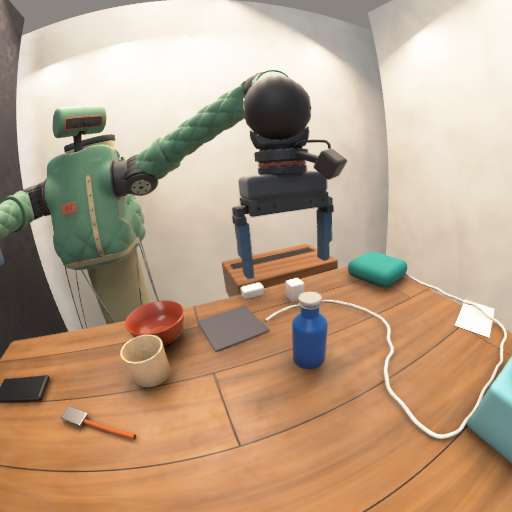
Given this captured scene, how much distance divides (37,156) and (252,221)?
4.879 feet

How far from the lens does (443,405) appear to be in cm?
23.9

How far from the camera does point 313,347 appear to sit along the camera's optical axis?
341 millimetres

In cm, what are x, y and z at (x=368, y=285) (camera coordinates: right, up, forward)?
(27.3, -7.1, 58.0)

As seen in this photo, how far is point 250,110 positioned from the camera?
0.885 ft

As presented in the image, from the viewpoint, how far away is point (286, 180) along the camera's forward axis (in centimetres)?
30.2

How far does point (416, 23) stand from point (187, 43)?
60.63 inches

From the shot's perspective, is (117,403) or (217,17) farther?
(217,17)

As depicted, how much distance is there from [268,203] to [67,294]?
170.3 centimetres

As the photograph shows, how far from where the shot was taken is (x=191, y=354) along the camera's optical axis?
1.365 feet

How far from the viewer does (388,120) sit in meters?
1.59

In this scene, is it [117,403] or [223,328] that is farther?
[223,328]

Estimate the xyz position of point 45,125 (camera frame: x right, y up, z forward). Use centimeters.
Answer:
(-126.6, 78.5, 103.7)

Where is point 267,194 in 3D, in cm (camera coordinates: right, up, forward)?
(1.4, 7.3, 30.0)

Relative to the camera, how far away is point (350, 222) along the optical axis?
1.98 metres

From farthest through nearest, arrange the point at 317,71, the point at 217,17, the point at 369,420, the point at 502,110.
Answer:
1. the point at 317,71
2. the point at 217,17
3. the point at 502,110
4. the point at 369,420

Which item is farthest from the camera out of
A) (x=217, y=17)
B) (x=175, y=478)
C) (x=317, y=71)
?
(x=317, y=71)

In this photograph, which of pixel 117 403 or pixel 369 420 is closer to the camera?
pixel 369 420

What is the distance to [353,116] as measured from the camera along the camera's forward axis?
1708 millimetres

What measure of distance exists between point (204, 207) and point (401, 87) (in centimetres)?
164.5

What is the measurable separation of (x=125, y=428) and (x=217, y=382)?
0.510 ft

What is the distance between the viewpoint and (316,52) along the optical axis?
1.45 metres

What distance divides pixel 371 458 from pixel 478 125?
1.67 metres
